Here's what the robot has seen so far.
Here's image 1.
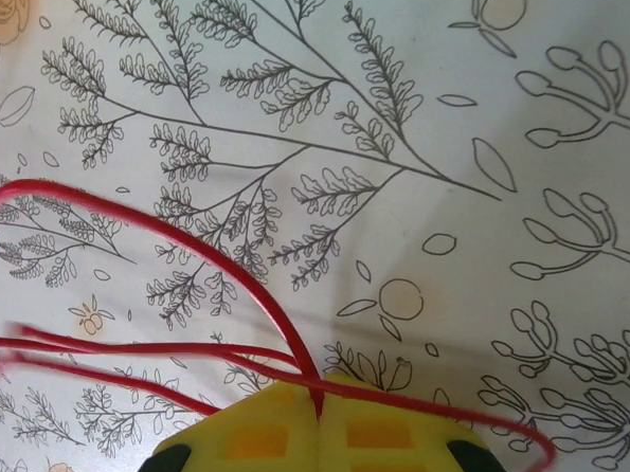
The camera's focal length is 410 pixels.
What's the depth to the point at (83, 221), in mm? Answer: 118 millimeters.
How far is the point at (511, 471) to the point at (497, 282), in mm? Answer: 39 millimeters.
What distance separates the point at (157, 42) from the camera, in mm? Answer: 97 millimeters.
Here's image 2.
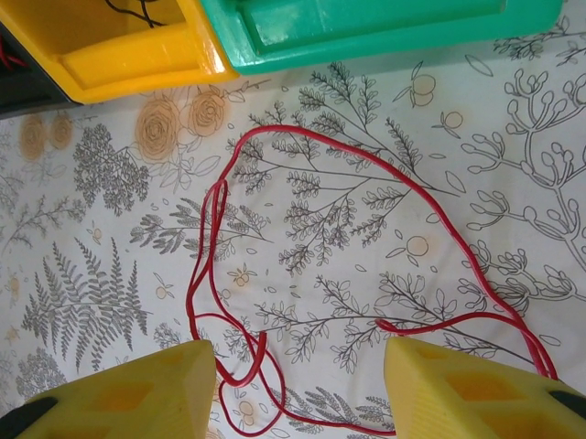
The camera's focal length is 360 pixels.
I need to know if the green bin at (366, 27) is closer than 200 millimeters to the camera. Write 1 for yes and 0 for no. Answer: 1
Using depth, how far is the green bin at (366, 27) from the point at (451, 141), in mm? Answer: 58 millimeters.
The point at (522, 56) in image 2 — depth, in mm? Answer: 136 millimeters.
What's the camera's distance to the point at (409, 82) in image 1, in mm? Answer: 76 millimeters.
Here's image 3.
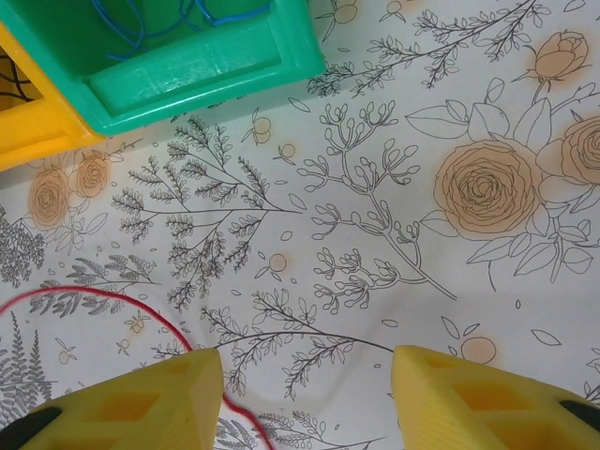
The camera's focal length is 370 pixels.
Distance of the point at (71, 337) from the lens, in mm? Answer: 226 millimeters.
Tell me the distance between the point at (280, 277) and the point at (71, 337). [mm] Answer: 149 millimeters.
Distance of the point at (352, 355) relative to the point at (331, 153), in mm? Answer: 93 millimeters.
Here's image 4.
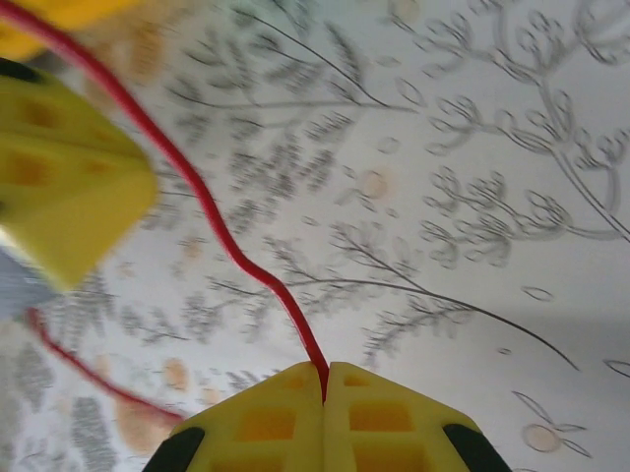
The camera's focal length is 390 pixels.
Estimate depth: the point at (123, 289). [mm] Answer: 217 millimeters.
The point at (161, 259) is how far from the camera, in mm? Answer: 195 millimeters.
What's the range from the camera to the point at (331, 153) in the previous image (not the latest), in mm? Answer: 172 millimeters.
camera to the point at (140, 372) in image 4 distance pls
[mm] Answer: 215 millimeters.
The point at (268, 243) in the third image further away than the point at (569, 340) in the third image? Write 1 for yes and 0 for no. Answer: 1
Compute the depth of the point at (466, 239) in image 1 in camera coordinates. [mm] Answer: 77 millimeters.
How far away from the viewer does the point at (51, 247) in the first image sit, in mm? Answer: 126 millimeters.
